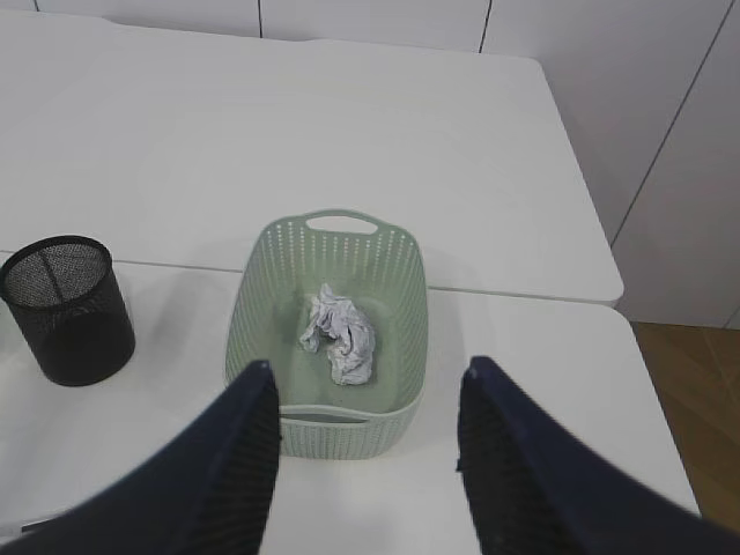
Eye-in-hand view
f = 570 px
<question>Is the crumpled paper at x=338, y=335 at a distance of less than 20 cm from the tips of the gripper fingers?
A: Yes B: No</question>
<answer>B</answer>
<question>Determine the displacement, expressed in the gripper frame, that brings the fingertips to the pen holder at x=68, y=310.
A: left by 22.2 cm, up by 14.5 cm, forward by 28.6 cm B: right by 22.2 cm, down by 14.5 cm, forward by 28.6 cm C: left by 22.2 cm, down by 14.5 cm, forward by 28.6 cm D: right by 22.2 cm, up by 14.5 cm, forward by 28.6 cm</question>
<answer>C</answer>
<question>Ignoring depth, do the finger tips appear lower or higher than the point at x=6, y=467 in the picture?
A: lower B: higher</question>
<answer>B</answer>
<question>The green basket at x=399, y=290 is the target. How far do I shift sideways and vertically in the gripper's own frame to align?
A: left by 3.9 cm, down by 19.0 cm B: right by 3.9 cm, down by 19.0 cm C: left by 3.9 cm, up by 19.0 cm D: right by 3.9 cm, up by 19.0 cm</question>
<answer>B</answer>
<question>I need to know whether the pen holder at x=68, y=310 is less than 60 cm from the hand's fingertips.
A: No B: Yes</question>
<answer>B</answer>
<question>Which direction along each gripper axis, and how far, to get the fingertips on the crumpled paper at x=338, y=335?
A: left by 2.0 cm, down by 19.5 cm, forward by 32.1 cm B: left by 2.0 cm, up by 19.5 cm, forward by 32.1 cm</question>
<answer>A</answer>
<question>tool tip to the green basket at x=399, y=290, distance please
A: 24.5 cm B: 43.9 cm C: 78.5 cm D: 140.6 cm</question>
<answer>B</answer>
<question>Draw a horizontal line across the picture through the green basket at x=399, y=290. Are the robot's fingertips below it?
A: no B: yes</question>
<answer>B</answer>
